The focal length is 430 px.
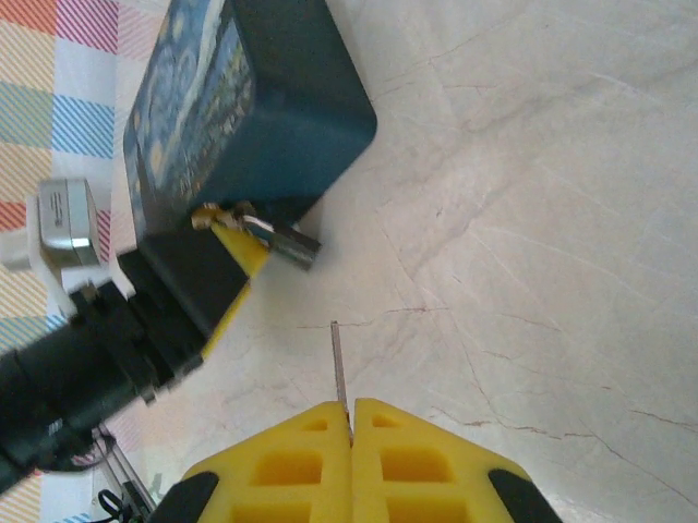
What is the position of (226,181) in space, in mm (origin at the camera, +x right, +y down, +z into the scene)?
(-59, -41, 213)

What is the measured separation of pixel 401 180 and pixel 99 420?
188mm

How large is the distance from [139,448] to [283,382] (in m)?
0.365

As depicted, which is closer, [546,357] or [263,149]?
[546,357]

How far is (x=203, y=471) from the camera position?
0.064 meters

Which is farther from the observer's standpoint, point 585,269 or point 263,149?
point 263,149

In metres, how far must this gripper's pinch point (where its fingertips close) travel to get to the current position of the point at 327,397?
0.168

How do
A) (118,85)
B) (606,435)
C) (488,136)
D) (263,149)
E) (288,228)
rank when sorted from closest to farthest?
(606,435) < (488,136) < (263,149) < (288,228) < (118,85)

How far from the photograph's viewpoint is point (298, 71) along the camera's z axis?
19.5 centimetres

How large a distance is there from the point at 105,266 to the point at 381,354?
625 mm

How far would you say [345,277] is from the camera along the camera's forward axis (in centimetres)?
24.3

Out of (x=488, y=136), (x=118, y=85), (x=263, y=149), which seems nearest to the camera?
(x=488, y=136)

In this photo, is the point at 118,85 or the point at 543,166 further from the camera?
the point at 118,85

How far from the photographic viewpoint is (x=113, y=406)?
20.8 cm

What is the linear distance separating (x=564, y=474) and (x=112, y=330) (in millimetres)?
195

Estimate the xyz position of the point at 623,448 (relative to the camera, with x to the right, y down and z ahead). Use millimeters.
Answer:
(91, 61, 138)

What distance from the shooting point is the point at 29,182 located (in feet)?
2.121

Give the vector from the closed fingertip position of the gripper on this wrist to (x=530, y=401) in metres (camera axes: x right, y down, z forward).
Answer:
(0.069, 0.018, 0.069)

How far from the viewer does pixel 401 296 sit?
21.1 cm

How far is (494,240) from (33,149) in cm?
73.2

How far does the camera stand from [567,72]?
15.3 centimetres

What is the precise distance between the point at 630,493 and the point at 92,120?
808 mm

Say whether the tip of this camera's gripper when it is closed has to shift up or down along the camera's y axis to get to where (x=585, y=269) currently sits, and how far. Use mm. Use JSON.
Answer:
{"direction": "up", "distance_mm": 33}

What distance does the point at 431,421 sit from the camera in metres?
0.197

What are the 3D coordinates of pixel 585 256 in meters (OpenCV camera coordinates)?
(0.084, -0.002, 0.148)

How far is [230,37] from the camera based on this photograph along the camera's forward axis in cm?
18.9

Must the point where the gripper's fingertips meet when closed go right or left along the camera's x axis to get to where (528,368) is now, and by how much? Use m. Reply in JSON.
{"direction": "right", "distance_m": 0.069}
